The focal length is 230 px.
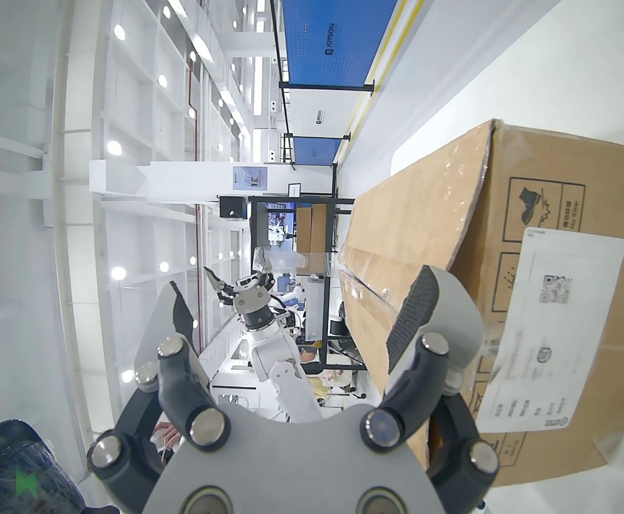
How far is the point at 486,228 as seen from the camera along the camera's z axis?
124 mm

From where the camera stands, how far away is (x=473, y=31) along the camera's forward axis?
3.588 ft

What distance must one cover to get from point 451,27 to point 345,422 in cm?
207.0

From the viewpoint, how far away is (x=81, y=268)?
10.972ft

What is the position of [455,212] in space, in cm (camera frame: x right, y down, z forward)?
(8.8, -3.0, 13.8)

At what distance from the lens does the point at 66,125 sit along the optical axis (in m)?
3.02

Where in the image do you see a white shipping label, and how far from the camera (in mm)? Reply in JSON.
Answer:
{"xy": [546, 331], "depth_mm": 135}

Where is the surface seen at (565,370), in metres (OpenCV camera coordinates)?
(0.164, 0.068, 0.141)

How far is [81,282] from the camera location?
3341 mm

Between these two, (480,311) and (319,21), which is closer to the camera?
(480,311)

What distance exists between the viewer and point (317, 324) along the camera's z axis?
3.667 ft

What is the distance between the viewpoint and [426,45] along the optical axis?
155.5 centimetres

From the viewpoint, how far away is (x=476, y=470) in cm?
6.0

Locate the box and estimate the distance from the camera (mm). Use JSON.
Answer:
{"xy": [415, 218], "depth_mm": 188}

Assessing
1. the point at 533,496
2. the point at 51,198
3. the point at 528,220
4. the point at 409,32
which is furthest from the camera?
the point at 51,198

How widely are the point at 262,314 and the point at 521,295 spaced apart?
0.42 metres

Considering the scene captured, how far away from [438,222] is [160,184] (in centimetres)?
499.2

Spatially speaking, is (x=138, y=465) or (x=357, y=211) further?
(x=357, y=211)
